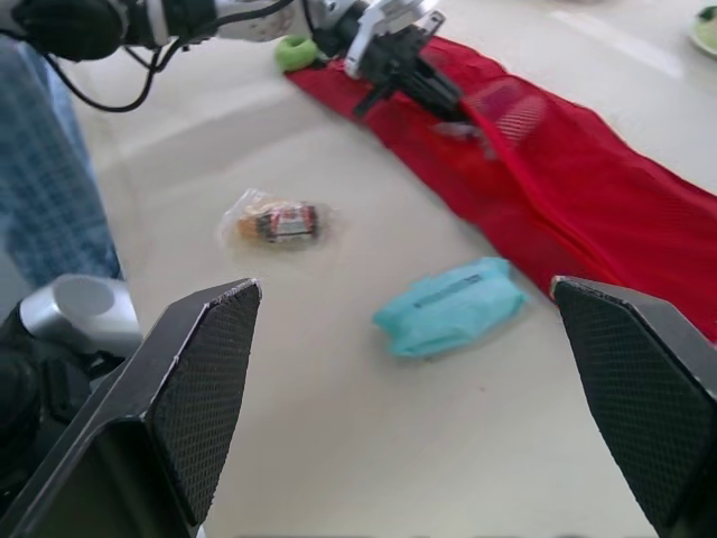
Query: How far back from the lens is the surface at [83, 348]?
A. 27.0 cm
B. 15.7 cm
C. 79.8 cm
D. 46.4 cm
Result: D. 46.4 cm
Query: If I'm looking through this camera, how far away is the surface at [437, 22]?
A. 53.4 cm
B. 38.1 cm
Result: B. 38.1 cm
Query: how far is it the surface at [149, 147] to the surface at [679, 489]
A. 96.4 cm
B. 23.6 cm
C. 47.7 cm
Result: C. 47.7 cm
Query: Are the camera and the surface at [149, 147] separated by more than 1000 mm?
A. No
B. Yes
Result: A. No
